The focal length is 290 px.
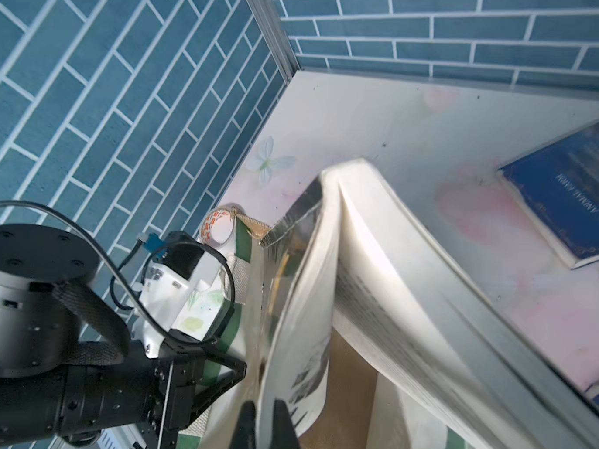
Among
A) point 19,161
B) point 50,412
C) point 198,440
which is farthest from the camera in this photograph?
point 19,161

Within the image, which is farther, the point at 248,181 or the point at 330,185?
the point at 248,181

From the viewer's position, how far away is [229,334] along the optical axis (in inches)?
9.81

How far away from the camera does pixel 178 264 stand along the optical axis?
0.752ft

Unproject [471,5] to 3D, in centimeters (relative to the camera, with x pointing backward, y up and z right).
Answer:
(-45.6, 27.5, 22.6)

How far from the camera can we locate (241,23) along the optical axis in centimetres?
58.2

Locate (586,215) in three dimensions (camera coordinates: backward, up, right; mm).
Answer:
(-403, 8, 331)

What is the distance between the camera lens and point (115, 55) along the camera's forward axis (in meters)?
0.41

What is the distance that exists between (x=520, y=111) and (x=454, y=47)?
5.22 inches

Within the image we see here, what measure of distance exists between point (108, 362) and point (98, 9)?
44.5cm

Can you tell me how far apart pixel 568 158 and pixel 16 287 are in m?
0.58

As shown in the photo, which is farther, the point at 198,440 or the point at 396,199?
the point at 198,440

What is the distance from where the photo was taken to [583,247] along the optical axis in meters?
0.39

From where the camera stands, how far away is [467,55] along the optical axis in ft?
1.69

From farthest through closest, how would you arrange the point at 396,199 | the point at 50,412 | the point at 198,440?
the point at 198,440 > the point at 50,412 > the point at 396,199

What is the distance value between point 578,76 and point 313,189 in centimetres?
54.8

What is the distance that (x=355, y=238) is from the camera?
0.302 ft

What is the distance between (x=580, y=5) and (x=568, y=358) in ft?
1.23

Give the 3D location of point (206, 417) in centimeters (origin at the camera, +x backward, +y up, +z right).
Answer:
(-24.5, -16.2, -8.4)

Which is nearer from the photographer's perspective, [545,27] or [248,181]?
[545,27]

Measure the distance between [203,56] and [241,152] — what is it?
0.20 meters

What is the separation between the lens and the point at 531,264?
41.1 centimetres

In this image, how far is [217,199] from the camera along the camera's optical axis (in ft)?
2.21
